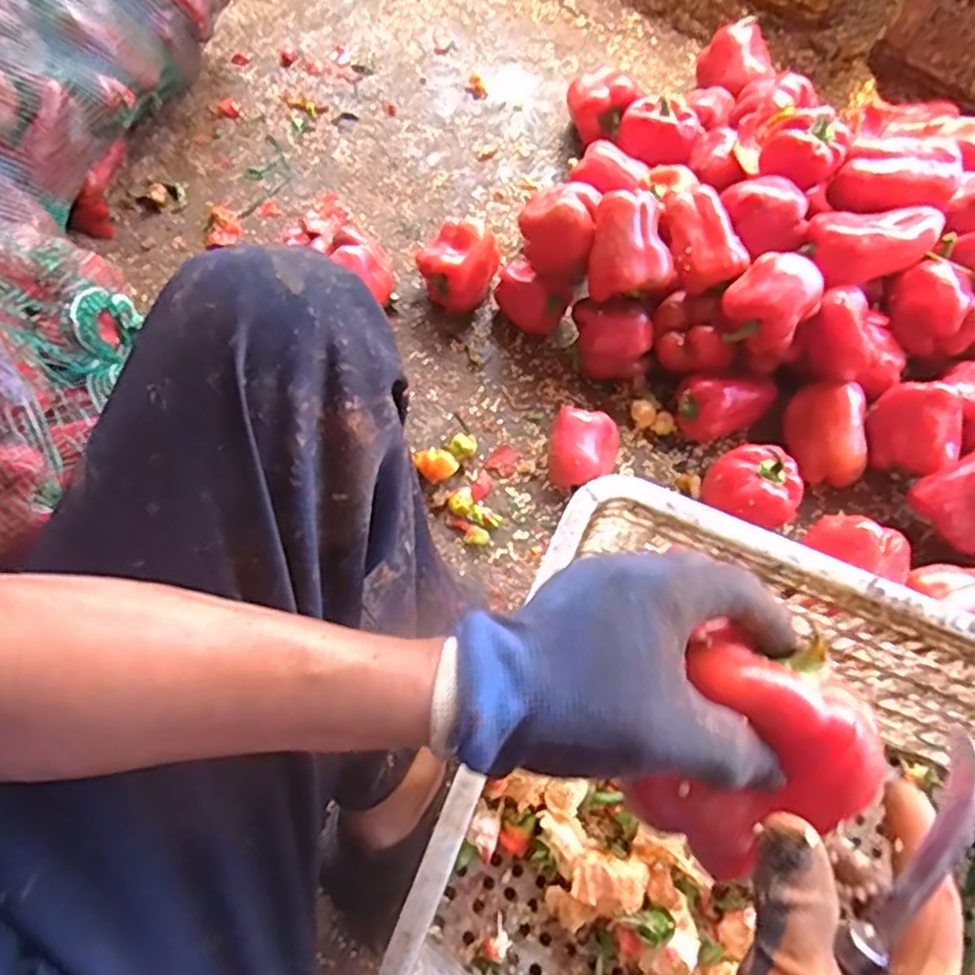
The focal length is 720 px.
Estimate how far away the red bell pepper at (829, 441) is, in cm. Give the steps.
Edge pixels: (824, 382), (824, 486)
Actual size ≈ 10.9 cm
Size in the image = 486 - 382 = 104 px
Depth = focal length · actual size / size in the image = 720 · 10.9 / 104 = 75.5 cm
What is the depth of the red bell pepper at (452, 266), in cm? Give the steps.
Edge pixels: (457, 218), (457, 315)
Actual size ≈ 11.3 cm
Size in the image = 315 - 218 = 97 px
Depth = focal length · actual size / size in the image = 720 · 11.3 / 97 = 83.9 cm
